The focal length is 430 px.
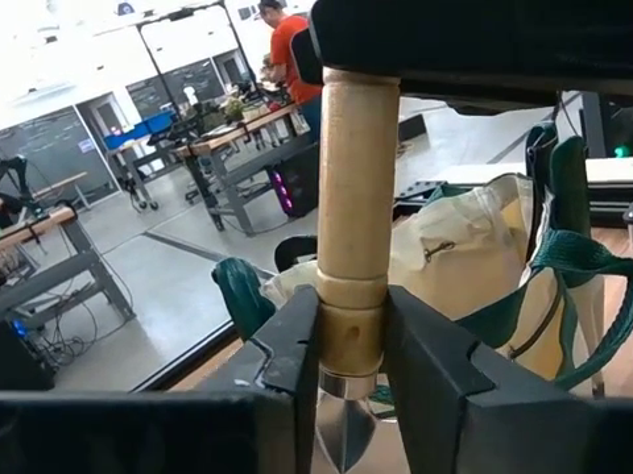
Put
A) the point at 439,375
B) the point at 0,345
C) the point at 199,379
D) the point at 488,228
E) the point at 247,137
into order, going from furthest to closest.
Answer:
1. the point at 247,137
2. the point at 0,345
3. the point at 199,379
4. the point at 488,228
5. the point at 439,375

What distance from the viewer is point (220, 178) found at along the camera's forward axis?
11.269 ft

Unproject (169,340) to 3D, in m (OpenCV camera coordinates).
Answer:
(-0.860, 0.605, 2.485)

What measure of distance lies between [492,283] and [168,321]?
8.833ft

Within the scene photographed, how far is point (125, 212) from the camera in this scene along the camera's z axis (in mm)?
5104

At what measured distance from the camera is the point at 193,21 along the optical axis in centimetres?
456.6

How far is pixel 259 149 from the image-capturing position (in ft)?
12.271

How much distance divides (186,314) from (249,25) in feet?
11.650

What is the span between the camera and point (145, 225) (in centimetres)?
500.7

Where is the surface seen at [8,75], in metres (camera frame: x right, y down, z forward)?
(-3.141, -1.647, 4.314)

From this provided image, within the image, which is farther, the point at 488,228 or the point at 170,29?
the point at 170,29

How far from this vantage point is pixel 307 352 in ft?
0.251

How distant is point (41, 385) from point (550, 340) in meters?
2.918

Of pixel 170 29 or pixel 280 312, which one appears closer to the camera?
pixel 280 312

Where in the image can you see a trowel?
(351, 263)

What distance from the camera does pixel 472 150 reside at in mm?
3432

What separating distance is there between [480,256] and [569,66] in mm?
219

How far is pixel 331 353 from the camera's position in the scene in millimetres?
103
